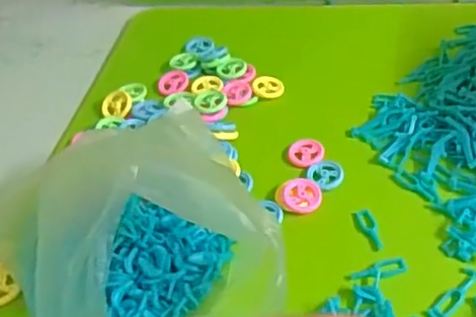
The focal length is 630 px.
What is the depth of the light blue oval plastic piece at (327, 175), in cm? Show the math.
Opposite edges: (313, 164), (340, 185)
Real span ~ 2.7 cm
Span in the image = sqrt((340 - 313)**2 + (185 - 164)**2) = 34 px
Distance from the camera = focal length * real span / span in the image = 630 * 2.7 / 34 = 50.0 cm
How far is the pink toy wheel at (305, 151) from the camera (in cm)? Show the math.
Opposite edges: (286, 153), (325, 153)
Real span ~ 3.1 cm
Span in the image = 325 - 286 = 39 px
Distance from the camera = focal length * real span / span in the image = 630 * 3.1 / 39 = 50.1 cm
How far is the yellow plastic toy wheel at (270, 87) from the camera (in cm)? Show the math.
Opposite edges: (251, 87), (284, 87)
Real span ~ 3.0 cm
Span in the image = 284 - 251 = 33 px
Distance from the camera = focal length * real span / span in the image = 630 * 3.0 / 33 = 57.3 cm
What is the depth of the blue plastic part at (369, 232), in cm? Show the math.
Opposite edges: (360, 210), (378, 251)
Real span ~ 3.2 cm
Span in the image = sqrt((378 - 360)**2 + (251 - 210)**2) = 45 px
Distance from the camera = focal length * real span / span in the image = 630 * 3.2 / 45 = 44.8 cm
